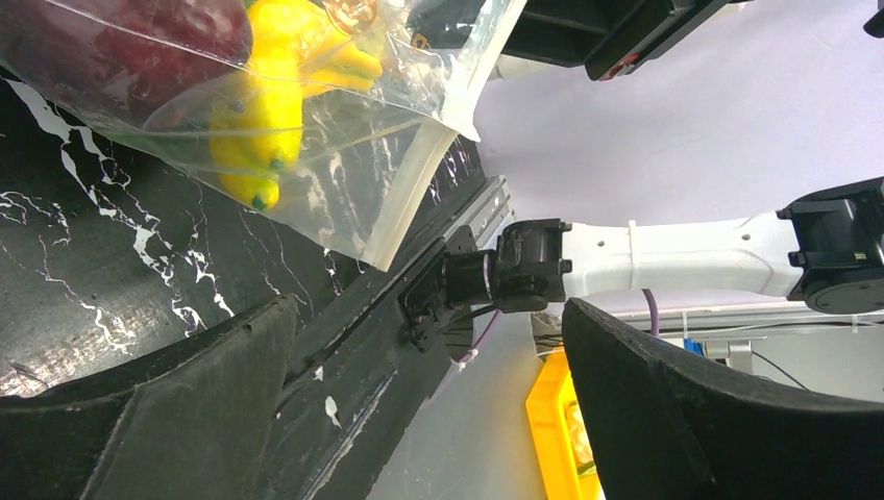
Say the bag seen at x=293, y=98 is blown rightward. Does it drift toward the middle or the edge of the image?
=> the middle
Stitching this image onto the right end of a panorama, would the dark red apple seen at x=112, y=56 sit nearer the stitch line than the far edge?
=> yes
